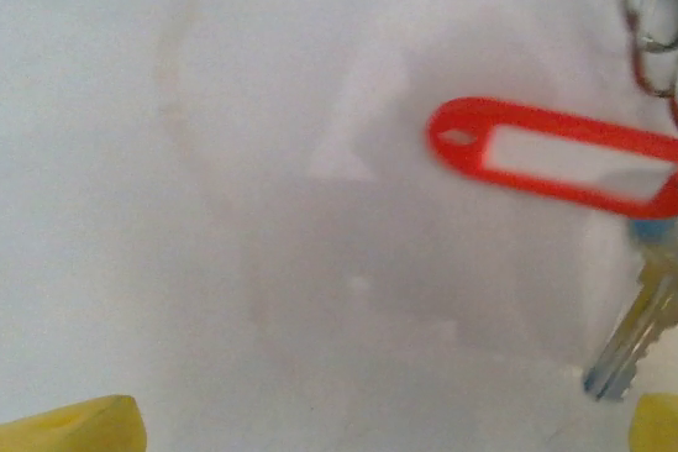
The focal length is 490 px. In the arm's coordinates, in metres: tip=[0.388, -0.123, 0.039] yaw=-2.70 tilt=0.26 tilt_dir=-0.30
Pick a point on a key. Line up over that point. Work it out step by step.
Key: at (656, 308)
Going straight down, the gripper lands at: (402, 368)
Offset right in the picture ≈ 0.052 m
Offset up in the picture ≈ 0.019 m
Picture right, in the arm's axes = (cos(yaw), sin(yaw)) = (cos(-2.70), sin(-2.70)) = (-0.904, -0.427)
Picture up, in the arm's axes = (-sin(yaw), cos(yaw)) = (0.427, -0.904)
Move = offset right * picture right + offset up * picture up = 0.052 * (-0.904, -0.427) + 0.019 * (0.427, -0.904) = (-0.039, -0.039) m
Target = tip + move = (0.388, -0.123) + (-0.039, -0.039) = (0.349, -0.162) m
Distance to move = sqrt((-0.039)^2 + (-0.039)^2) = 0.055 m
Lined up before the move (within 0.02 m)? 0.055 >= 0.02, so no
